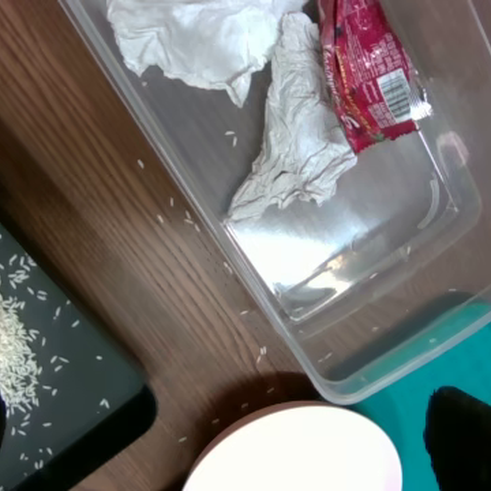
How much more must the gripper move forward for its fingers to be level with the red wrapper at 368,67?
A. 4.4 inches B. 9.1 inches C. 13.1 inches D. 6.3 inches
B

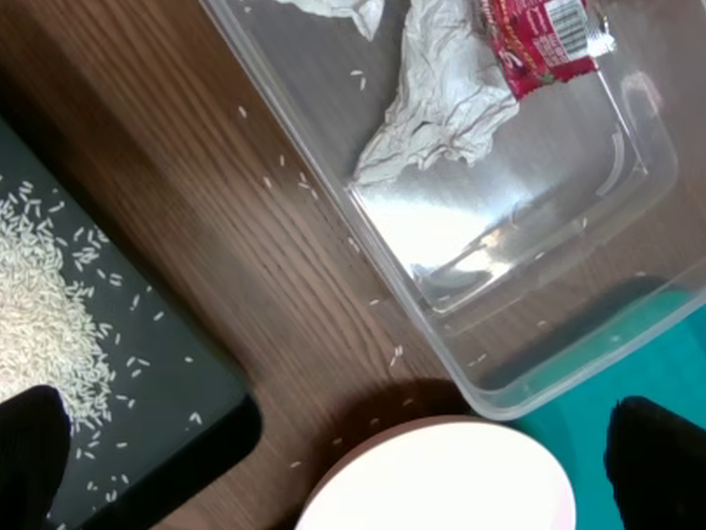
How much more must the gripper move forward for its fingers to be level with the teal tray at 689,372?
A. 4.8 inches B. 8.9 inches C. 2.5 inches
B

